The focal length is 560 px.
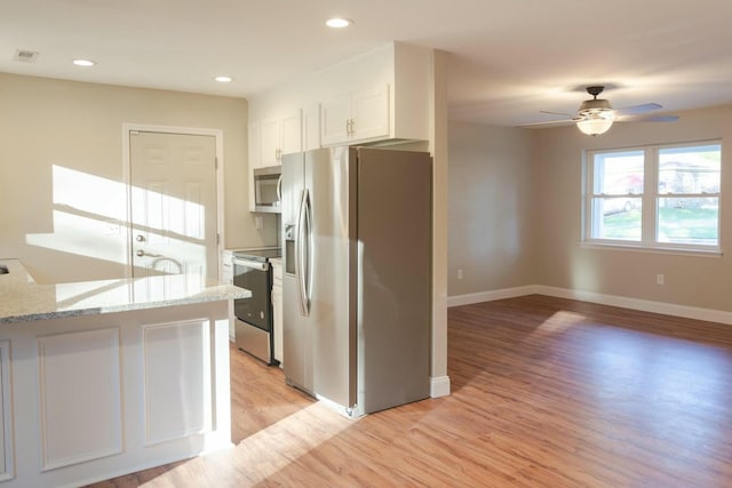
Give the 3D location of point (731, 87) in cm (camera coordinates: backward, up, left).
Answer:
(-514, 144, -336)

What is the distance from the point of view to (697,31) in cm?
345

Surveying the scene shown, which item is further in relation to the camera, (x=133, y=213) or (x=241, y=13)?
(x=133, y=213)

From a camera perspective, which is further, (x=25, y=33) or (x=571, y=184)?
(x=571, y=184)

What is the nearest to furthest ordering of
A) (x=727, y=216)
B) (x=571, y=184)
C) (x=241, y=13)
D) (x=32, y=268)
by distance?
(x=241, y=13)
(x=32, y=268)
(x=727, y=216)
(x=571, y=184)

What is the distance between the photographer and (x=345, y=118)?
407 cm

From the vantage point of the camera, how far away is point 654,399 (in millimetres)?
3908

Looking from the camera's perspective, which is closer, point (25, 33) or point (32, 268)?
point (25, 33)

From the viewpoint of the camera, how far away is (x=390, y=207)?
3.60 meters

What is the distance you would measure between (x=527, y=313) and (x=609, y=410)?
3173 mm

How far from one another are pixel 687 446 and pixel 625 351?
208cm

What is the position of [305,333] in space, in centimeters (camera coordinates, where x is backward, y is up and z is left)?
(-388, -62, 42)

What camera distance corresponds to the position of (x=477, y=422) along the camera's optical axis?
137 inches

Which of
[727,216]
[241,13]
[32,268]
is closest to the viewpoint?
[241,13]

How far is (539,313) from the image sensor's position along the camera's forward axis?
6.83 m

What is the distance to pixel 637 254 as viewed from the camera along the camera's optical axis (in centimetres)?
701

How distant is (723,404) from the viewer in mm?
3818

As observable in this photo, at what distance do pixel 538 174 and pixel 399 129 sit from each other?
5019 mm

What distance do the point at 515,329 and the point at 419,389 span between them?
8.28 ft

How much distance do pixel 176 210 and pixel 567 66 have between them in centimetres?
359

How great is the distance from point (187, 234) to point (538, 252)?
5.14 meters

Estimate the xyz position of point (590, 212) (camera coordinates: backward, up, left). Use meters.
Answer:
(-7.60, 0.44, -3.06)

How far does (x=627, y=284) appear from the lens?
713 cm
